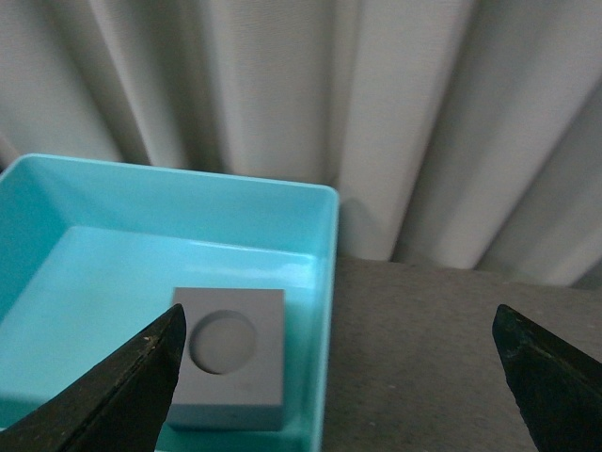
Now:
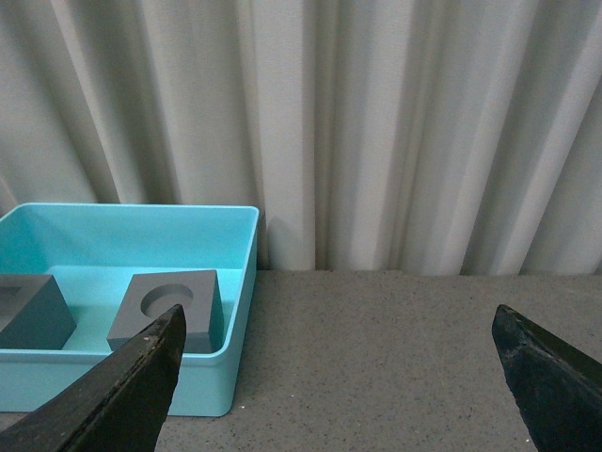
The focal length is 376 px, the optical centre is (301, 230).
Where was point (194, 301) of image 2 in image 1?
[259, 346]
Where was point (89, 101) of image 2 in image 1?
[105, 23]
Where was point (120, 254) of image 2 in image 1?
[153, 222]
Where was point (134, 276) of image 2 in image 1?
[176, 291]
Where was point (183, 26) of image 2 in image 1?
out of view
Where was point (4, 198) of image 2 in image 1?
[1, 142]
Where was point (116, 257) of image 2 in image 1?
[148, 224]
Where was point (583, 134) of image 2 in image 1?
out of view
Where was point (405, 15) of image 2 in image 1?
out of view
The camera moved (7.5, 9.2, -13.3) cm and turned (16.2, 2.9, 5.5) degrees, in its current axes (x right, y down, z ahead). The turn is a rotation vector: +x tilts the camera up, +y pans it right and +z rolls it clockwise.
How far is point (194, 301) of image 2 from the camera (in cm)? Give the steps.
In image 1: (259, 346)
Lens distortion: small
With the camera's turn undone = (259, 346) rotated by (-16.2, -2.9, -5.5) degrees = (251, 484)
Parallax in y = 484 - 301 = 183 px
Pixels from centre = 484 - 230 = 254 px
Depth = (focal length * move down - pixels from centre * move ahead) / parallax = (376 * 9.2 - 254 * (-13.3)) / 183 = (3459.2 - (-3378.2)) / 183 = 6837.4 / 183 = 37.4 cm
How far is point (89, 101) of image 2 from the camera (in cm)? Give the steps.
In image 1: (105, 23)
Lens distortion: small
With the camera's turn undone = (105, 23) rotated by (-16.2, -2.9, -5.5) degrees = (88, 160)
Parallax in y = 160 - 101 = 59 px
Pixels from centre = 160 - 230 = -70 px
Depth = (focal length * move down - pixels from centre * move ahead) / parallax = (376 * 9.2 - (-70) * (-13.3)) / 59 = (3459.2 - 931) / 59 = 2528.2 / 59 = 42.9 cm
